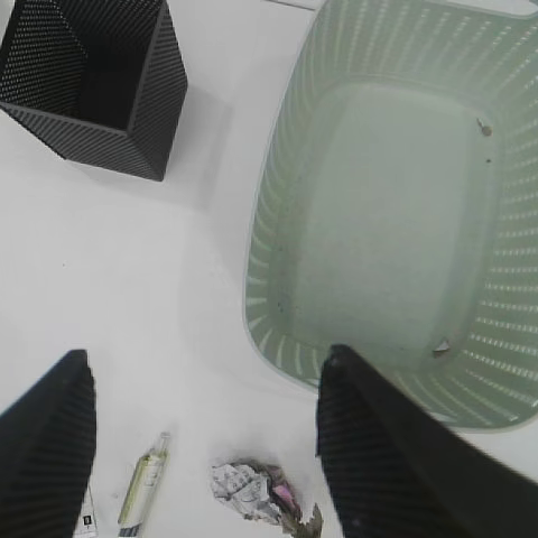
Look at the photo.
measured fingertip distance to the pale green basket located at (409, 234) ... 10.3 in.
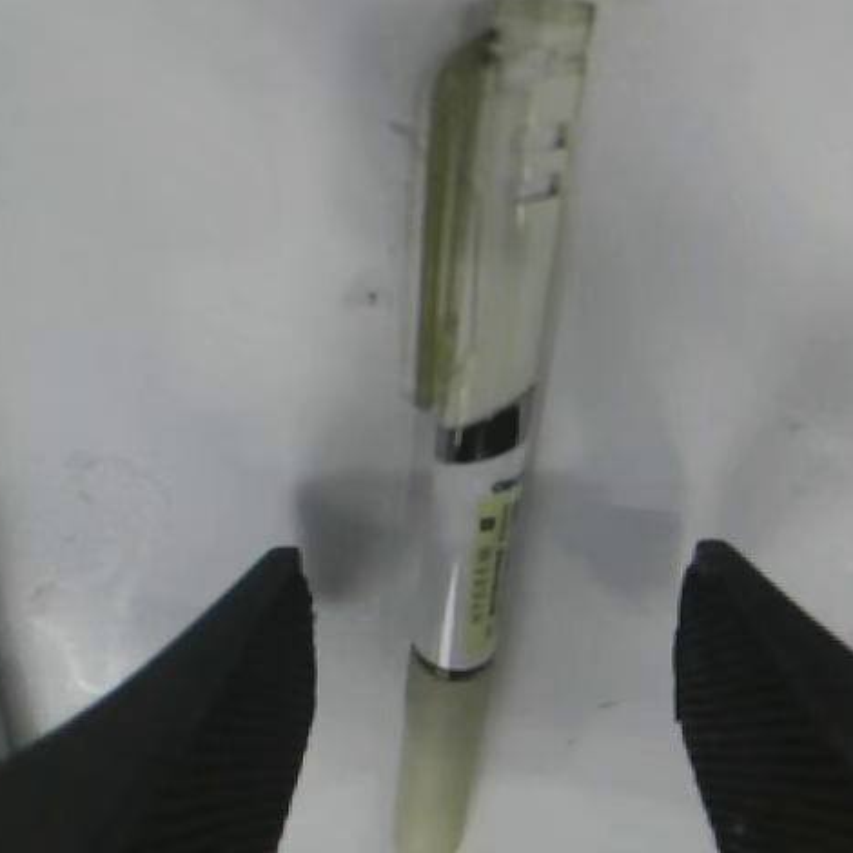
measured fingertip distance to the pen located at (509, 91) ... 2.5 in.
